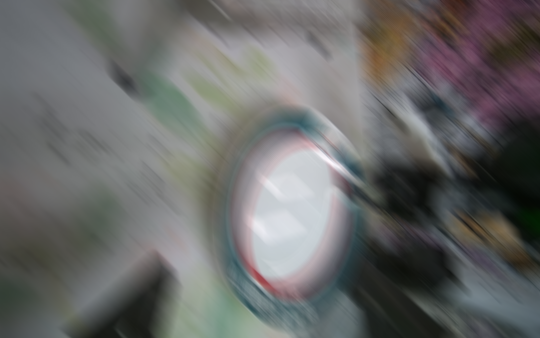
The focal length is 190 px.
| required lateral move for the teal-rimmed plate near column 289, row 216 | Right |
